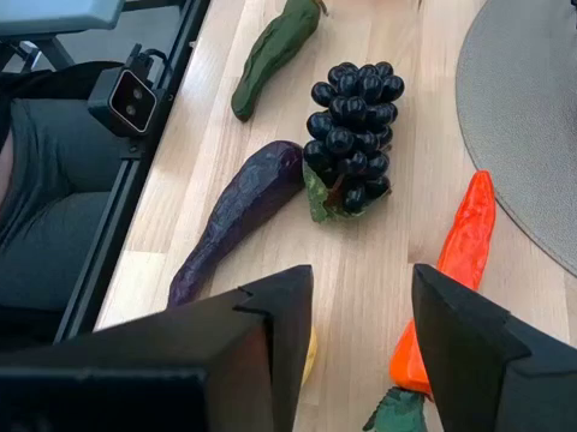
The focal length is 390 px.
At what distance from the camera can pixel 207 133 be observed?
1.167 ft

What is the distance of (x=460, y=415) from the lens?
0.07 metres

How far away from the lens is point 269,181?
10.86 inches

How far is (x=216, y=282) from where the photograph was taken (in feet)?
0.95

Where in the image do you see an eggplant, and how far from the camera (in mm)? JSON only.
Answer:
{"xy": [235, 216], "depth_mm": 277}

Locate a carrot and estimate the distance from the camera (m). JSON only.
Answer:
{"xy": [462, 259], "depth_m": 0.225}

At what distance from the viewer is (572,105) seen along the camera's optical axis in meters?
0.27

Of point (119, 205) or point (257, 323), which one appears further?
point (119, 205)

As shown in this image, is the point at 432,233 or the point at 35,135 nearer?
the point at 432,233

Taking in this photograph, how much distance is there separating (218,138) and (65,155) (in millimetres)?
343

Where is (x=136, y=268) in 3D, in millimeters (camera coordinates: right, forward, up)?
(-120, 315, -41)

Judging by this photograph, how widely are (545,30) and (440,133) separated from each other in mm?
131

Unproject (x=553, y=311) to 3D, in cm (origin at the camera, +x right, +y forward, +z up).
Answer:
(15.9, 21.8, -5.7)

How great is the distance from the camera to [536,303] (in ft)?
0.73

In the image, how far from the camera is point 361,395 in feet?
0.76

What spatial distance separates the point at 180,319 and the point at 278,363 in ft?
0.07

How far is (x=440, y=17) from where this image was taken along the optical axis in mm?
339

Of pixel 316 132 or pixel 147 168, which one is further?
pixel 147 168
